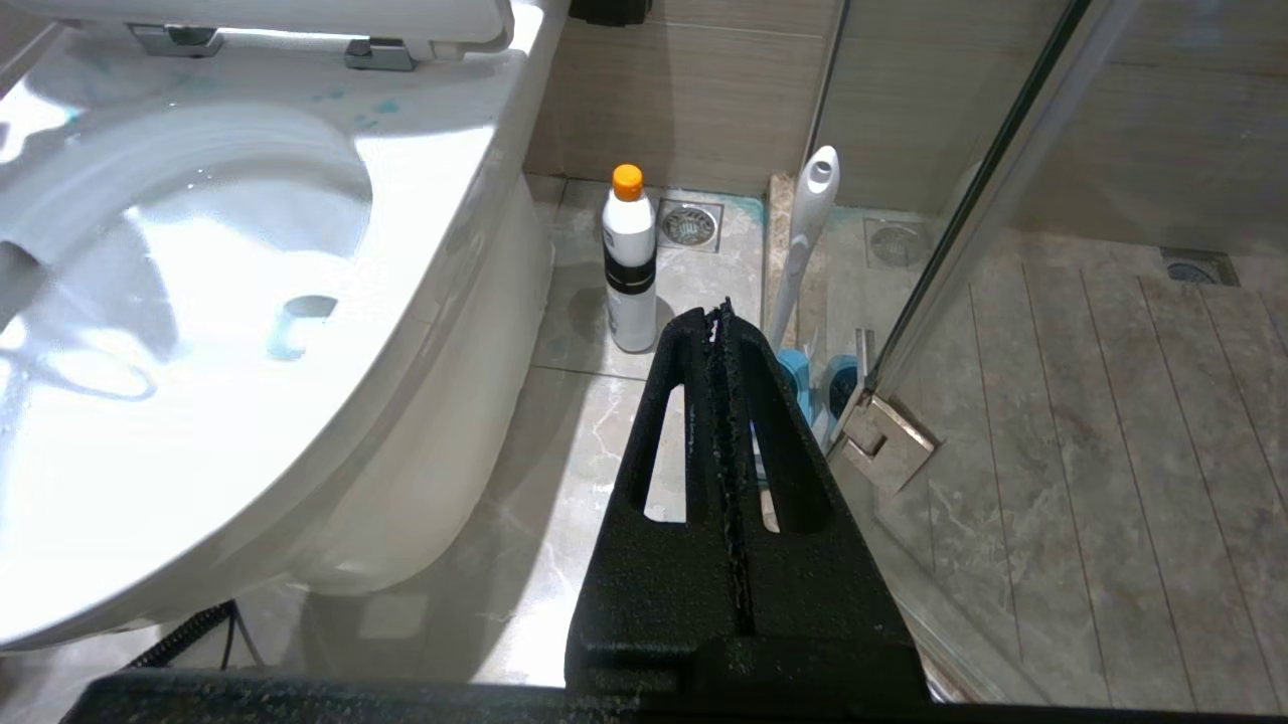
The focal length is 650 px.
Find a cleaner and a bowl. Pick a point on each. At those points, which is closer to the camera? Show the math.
Cleaner: pixel (631, 261), depth ≈ 74.8 cm
Bowl: pixel (201, 333), depth ≈ 60.4 cm
Depths: 60.4 < 74.8
Answer: bowl
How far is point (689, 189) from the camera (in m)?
1.06
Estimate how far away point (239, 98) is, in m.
0.55
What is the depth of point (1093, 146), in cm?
27.6
